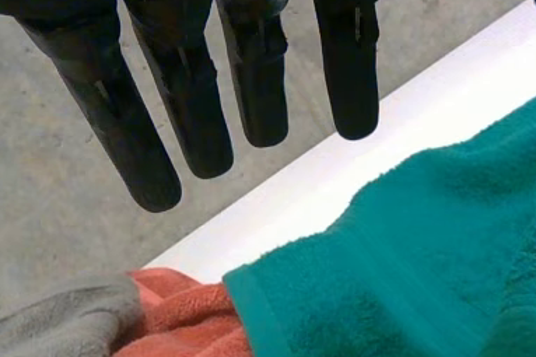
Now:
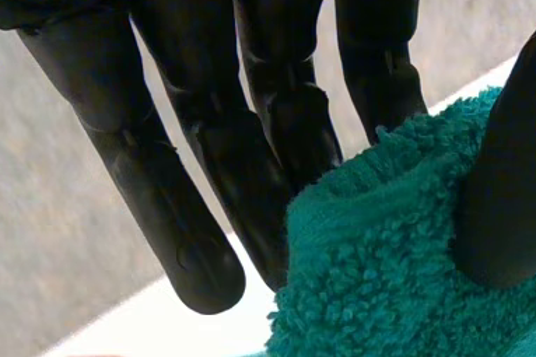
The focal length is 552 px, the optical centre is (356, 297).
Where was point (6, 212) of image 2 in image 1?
[68, 150]
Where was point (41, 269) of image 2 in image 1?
[104, 206]
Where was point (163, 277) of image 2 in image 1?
[219, 212]
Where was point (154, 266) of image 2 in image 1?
[210, 201]
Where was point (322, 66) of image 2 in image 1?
out of view
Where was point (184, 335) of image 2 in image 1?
[234, 255]
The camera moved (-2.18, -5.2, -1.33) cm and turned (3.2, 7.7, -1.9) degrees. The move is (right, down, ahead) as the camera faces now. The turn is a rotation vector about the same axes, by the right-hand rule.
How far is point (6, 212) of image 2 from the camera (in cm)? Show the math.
Same point in image 1: (68, 150)
Lens distortion: small
With the camera's turn undone = (68, 150) rotated by (-3.2, -7.7, 1.9) degrees = (-24, 160)
Parallax in y = 160 - 212 = -52 px
Pixels from centre = 160 - 297 = -137 px
Depth = (focal length · move down - pixels from centre · move ahead) / parallax = (552 · (-5.2) - (-137) · (-1.33)) / (-52) = (-2870.4 - 182.21) / (-52) = -3052.61 / (-52) = 58.7 cm
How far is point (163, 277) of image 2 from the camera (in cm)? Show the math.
Same point in image 1: (219, 212)
Lens distortion: small
With the camera's turn undone = (219, 212) rotated by (-3.2, -7.7, 1.9) degrees = (141, 234)
Parallax in y = 234 - 277 = -43 px
Pixels from centre = 234 - 297 = -63 px
Depth = (focal length · move down - pixels from centre · move ahead) / parallax = (552 · (-5.2) - (-63) · (-1.33)) / (-43) = (-2870.4 - 83.79) / (-43) = -2954.19 / (-43) = 68.7 cm
